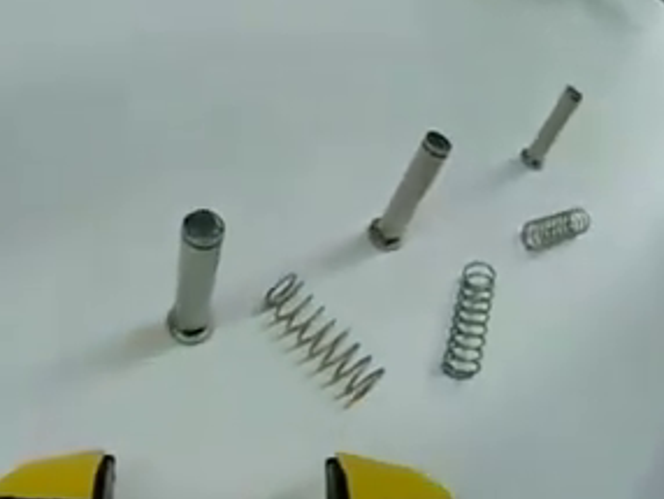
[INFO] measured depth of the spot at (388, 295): 0.204 metres
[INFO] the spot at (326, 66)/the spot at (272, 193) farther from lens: The spot at (326, 66)
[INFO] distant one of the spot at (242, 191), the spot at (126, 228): The spot at (242, 191)
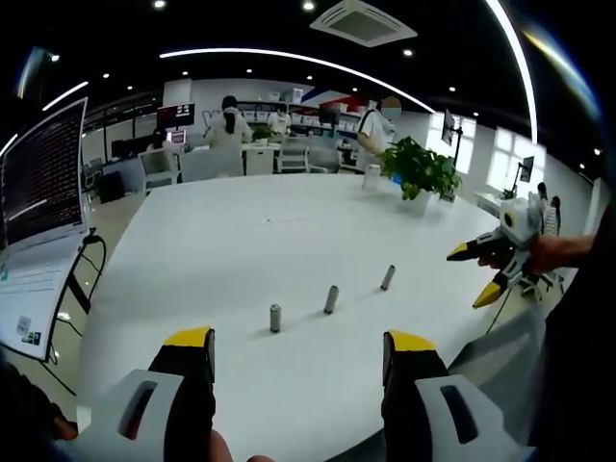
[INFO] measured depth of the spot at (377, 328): 0.307 metres
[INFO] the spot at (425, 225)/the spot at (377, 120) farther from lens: The spot at (377, 120)
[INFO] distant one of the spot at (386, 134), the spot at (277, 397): The spot at (386, 134)
